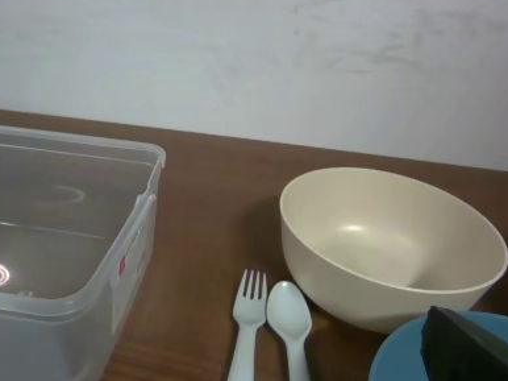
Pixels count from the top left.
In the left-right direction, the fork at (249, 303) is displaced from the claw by 4.1 centimeters right.
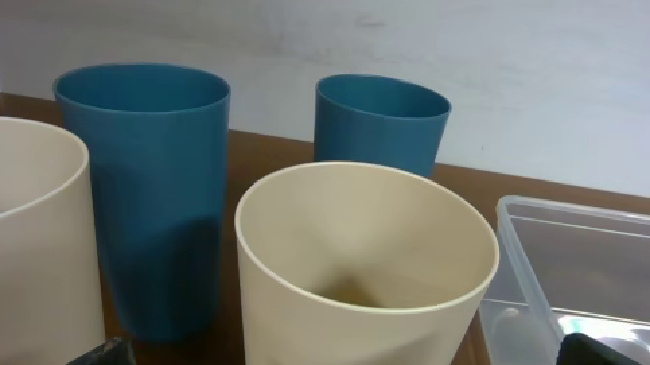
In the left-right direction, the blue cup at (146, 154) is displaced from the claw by 10.3 centimeters left.
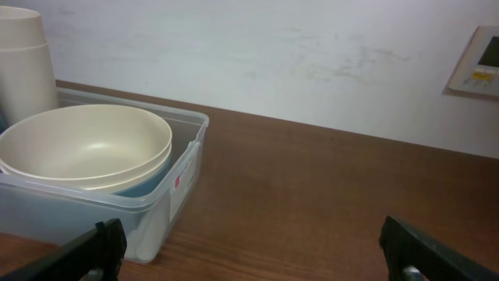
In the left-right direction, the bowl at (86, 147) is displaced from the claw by 22.7 centimeters left.
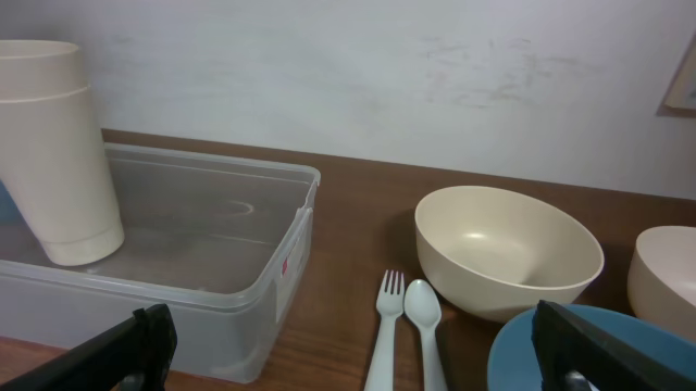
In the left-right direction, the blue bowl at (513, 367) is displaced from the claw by 10.9 centimeters right.
